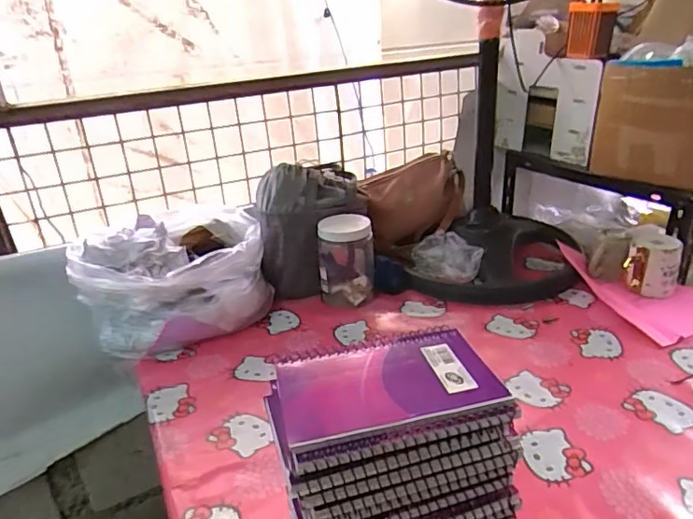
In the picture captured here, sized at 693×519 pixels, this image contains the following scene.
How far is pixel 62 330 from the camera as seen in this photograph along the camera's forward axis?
3.161 ft

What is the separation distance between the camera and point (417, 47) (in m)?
2.687

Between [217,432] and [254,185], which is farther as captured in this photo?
[254,185]

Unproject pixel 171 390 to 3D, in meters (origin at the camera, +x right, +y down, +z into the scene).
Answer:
(-0.261, 0.196, 0.793)

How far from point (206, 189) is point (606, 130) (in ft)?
2.630

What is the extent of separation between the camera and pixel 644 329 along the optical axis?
86.2 cm

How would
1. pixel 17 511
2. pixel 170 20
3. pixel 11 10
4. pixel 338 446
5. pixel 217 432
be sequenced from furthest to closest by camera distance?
pixel 170 20 → pixel 11 10 → pixel 17 511 → pixel 217 432 → pixel 338 446

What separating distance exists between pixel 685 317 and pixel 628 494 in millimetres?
422

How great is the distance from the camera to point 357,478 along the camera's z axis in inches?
11.57

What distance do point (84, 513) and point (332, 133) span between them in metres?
0.937

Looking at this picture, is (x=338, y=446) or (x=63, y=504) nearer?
(x=338, y=446)

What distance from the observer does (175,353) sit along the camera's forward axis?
2.936 ft

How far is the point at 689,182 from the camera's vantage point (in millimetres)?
937

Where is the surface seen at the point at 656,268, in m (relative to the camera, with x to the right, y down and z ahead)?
(0.543, 0.016, 0.933)

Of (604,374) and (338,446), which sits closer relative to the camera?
(338,446)

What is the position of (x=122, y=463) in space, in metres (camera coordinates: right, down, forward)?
(-0.458, 0.418, 1.089)

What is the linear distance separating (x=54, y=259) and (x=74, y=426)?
12.47 inches

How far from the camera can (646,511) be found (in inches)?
21.70

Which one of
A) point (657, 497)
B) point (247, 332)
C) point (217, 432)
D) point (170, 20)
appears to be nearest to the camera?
point (657, 497)

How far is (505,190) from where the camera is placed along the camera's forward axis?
4.413 ft

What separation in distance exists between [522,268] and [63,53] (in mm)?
1455

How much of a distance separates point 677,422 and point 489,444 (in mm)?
500

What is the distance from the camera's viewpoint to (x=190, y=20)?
5.647 ft
